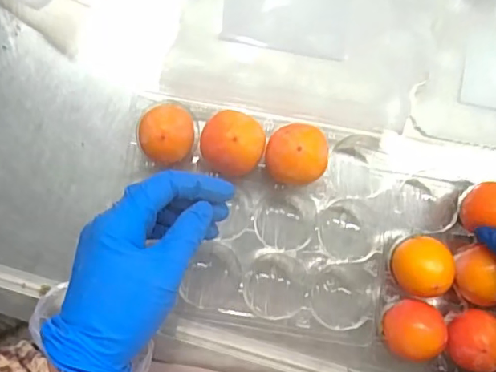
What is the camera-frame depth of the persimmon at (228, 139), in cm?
36.2
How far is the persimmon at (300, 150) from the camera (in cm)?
36.5
